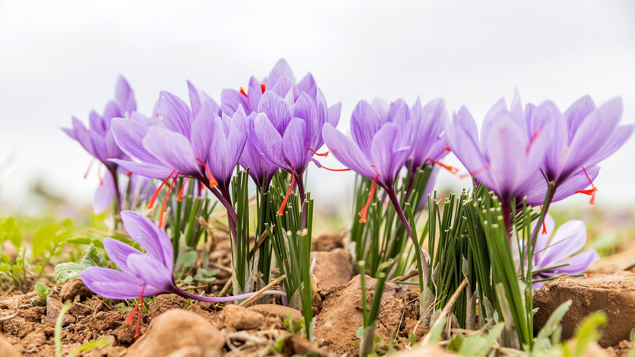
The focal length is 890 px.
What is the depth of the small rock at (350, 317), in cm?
44.4
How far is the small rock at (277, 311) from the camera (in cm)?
42.8
